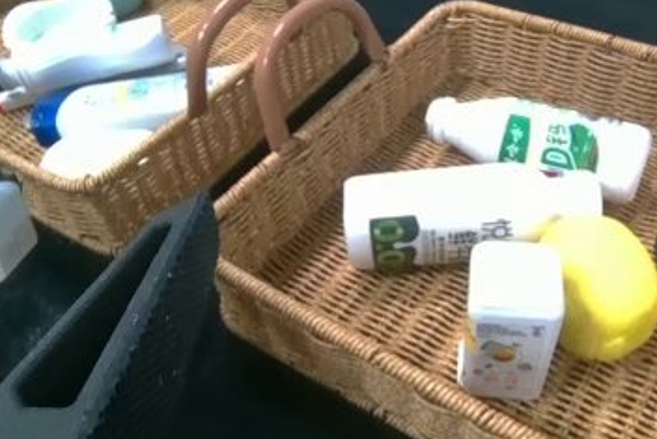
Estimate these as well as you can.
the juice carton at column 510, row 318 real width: 4.1 cm.
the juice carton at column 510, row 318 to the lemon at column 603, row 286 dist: 6.2 cm.
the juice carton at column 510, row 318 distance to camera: 26.6 cm.
